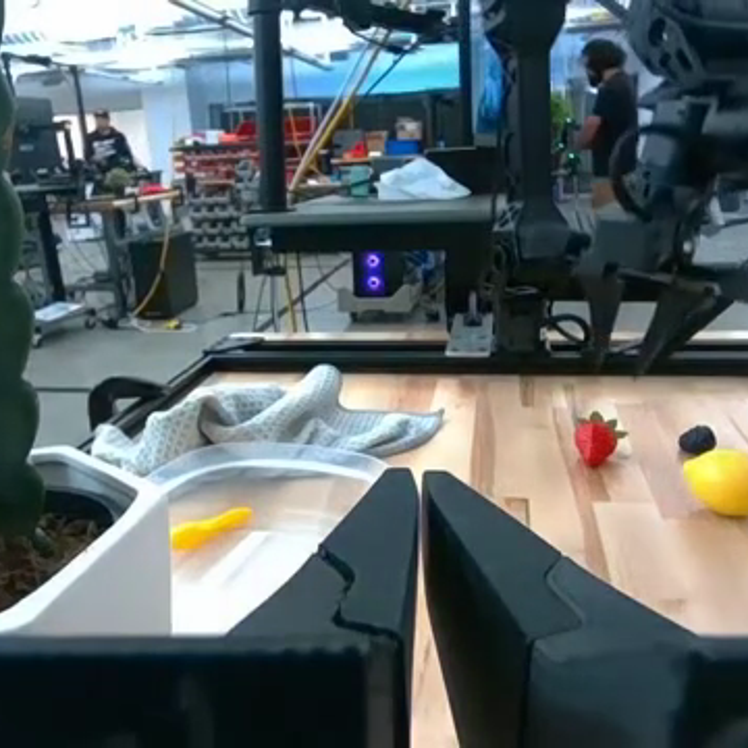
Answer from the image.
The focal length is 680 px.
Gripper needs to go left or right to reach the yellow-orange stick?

left

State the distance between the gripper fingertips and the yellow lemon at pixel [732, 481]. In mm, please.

442

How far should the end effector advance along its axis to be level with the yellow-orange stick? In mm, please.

316

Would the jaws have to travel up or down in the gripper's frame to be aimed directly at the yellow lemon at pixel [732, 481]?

down

